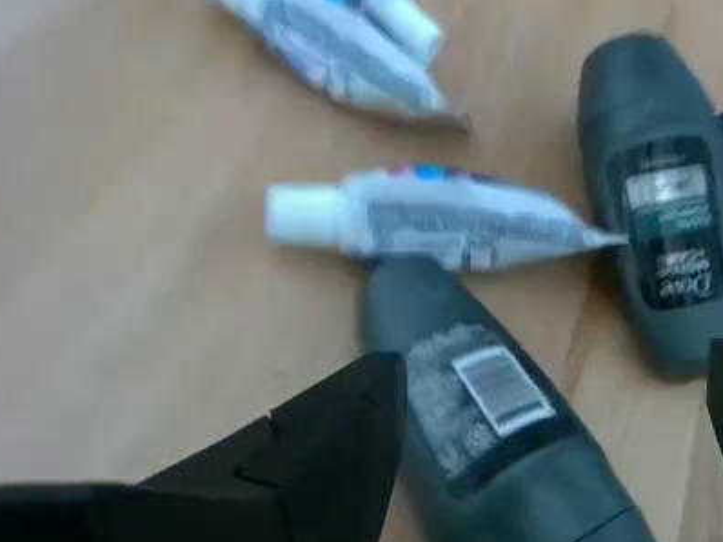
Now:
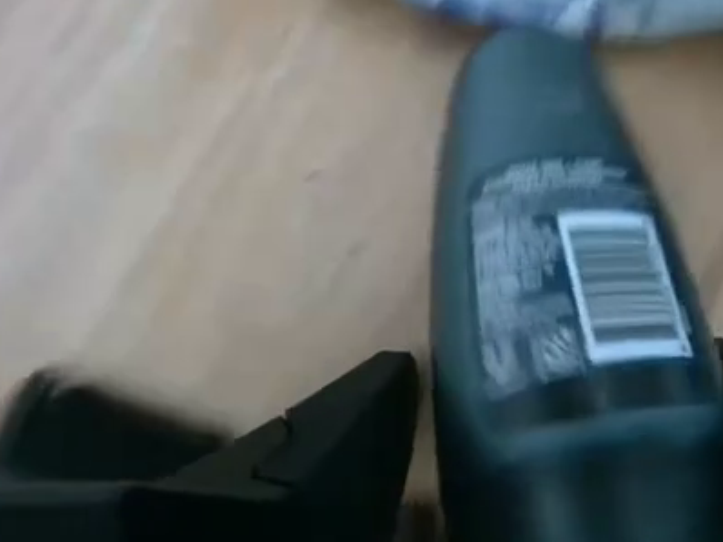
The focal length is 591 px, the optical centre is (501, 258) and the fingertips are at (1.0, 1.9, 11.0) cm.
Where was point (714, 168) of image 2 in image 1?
[547, 345]
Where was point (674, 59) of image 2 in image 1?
[515, 282]
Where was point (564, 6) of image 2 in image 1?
[446, 252]
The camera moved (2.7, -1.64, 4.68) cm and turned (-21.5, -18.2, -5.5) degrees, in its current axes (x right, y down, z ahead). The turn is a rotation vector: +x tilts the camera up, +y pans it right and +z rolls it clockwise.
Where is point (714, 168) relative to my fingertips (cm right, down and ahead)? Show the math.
Same point in image 1: (547, 345)
Lens distortion: small
Corrected for the turn = (547, 345) rotated by (21.5, 18.2, 5.5) degrees = (754, 131)
Shift in x = 754 - 714 = 40 px
Pixels from centre = 754 - 501 = 253 px
Depth = (focal length * move right - pixels from centre * move ahead) / shift = (591 * 2.7 - 253 * 4.68) / 40 = (1595.7 - 1184.04) / 40 = 411.66 / 40 = 10.3 cm
Right of the camera = (x - centre x) * depth / focal length = (714 - 501) * 10.3 / 591 = 3.7 cm
Down from the camera = (y - centre y) * depth / focal length = (168 - 258) * 10.3 / 591 = -1.6 cm
From the fingertips = (right, down, depth) - fingertips = (3.7, -1.6, 10.3) - (1.0, 1.9, 11.0) = (2.7, -3.5, -0.7) cm
Is that point where the fingertips would close? no
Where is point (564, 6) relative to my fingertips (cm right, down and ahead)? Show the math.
Same point in image 1: (446, 252)
Lens distortion: small
Corrected for the turn = (446, 252) rotated by (21.5, 18.2, 5.5) degrees = (654, 17)
Shift in x = 654 - 564 = 90 px
Pixels from centre = 654 - 501 = 153 px
Depth = (focal length * move right - pixels from centre * move ahead) / shift = (591 * 2.7 - 153 * 4.68) / 90 = (1595.7 - 716.04) / 90 = 879.66 / 90 = 9.8 cm
Right of the camera = (x - centre x) * depth / focal length = (564 - 501) * 9.8 / 591 = 1.0 cm
Down from the camera = (y - centre y) * depth / focal length = (6 - 258) * 9.8 / 591 = -4.2 cm
From the fingertips = (right, down, depth) - fingertips = (1.0, -4.2, 9.8) - (1.0, 1.9, 11.0) = (0.0, -6.1, -1.2) cm
Is that point where the fingertips would close? no
